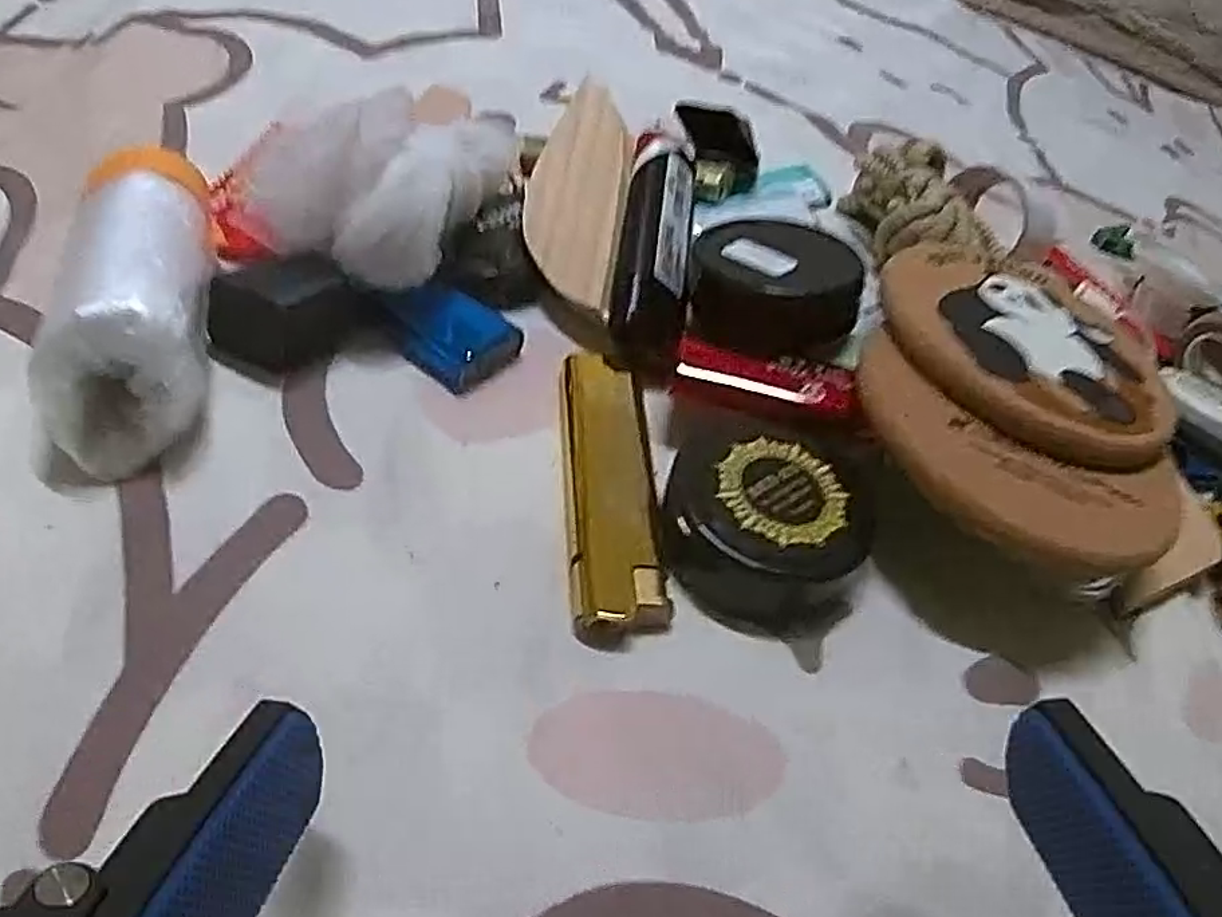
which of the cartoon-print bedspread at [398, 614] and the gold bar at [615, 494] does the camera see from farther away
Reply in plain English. Seen from the camera, of the cartoon-print bedspread at [398, 614] and the gold bar at [615, 494] the further one is the gold bar.
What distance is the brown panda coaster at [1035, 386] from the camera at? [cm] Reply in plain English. Measured from the camera, the brown panda coaster at [1035, 386] is 19.1 cm away.
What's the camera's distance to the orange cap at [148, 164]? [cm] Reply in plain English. From the viewpoint of this photo, the orange cap at [148, 164] is 17.8 cm away.
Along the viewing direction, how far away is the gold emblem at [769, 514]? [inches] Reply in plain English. The z-distance from the camera to the gold emblem at [769, 514] is 7.0 in.
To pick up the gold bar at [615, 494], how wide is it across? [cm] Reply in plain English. The width of the gold bar at [615, 494] is 2.1 cm.
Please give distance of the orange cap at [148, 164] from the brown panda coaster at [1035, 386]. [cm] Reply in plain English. The direct distance between the orange cap at [148, 164] and the brown panda coaster at [1035, 386] works out to 23.8 cm.
